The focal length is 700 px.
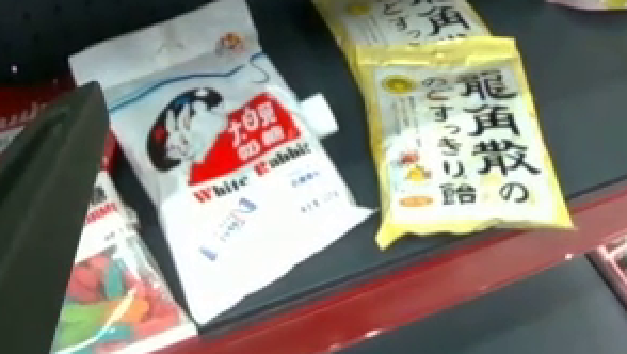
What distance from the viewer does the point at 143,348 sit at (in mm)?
427

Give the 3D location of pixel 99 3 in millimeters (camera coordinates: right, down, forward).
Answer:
(-176, -143, 571)

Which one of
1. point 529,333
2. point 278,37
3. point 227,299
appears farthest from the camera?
point 529,333

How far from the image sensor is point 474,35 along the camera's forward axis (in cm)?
58.6

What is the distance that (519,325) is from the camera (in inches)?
34.13

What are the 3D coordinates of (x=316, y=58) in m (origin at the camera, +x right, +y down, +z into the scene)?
(0.002, -0.100, 0.592)

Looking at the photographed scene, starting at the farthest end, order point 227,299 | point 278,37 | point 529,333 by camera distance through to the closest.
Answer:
1. point 529,333
2. point 278,37
3. point 227,299

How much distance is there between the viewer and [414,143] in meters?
0.501

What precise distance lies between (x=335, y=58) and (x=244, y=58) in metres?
0.097

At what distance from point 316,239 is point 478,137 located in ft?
0.467

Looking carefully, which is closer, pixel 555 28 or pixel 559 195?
pixel 559 195

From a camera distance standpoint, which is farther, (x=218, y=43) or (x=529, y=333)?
(x=529, y=333)

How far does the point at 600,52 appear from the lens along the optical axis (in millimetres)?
603

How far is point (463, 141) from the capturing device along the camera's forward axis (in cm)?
50.4

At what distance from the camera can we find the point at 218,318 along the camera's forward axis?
0.442m

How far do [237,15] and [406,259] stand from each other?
0.752ft

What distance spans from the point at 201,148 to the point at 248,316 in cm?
11.7

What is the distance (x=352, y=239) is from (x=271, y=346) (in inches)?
3.42

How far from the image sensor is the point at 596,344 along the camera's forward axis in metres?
0.853

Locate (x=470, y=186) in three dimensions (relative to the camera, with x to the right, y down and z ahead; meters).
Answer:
(0.107, 0.007, 0.478)

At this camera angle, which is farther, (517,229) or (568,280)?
(568,280)

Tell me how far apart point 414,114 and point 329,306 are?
0.158m

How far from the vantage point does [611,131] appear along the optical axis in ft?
1.783
